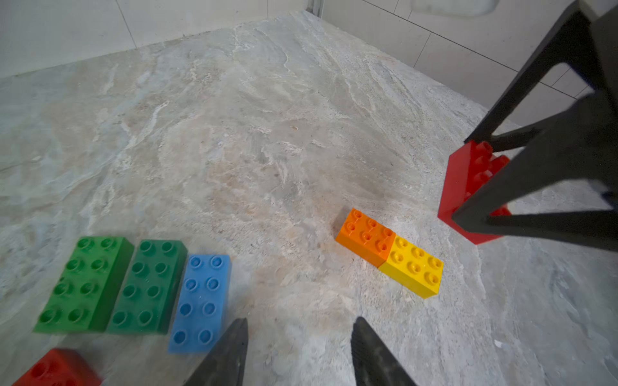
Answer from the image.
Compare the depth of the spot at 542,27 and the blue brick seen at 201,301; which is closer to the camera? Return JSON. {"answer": "blue brick seen at 201,301"}
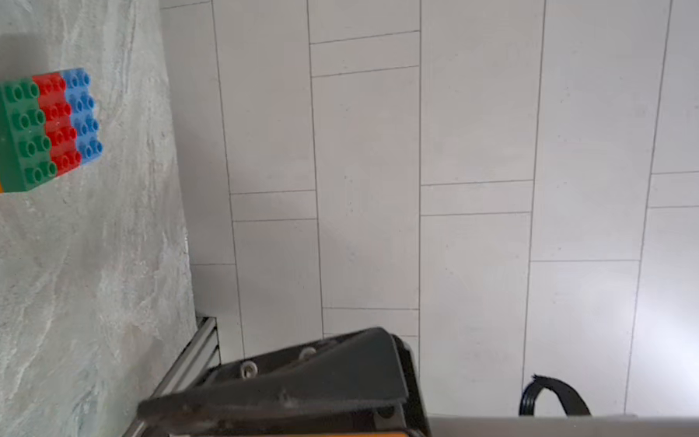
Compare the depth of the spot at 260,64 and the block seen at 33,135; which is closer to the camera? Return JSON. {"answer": "block seen at 33,135"}
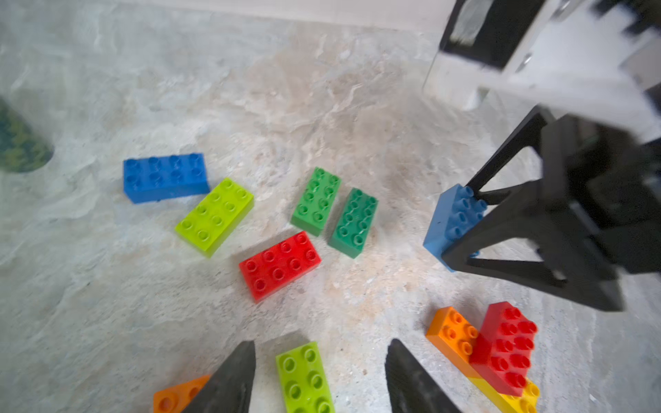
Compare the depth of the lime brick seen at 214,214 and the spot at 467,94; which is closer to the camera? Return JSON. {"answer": "spot at 467,94"}
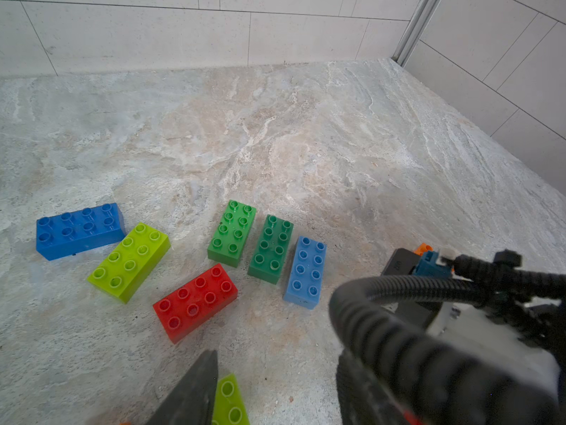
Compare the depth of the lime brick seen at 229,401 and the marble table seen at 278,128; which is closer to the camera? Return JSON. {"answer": "lime brick"}
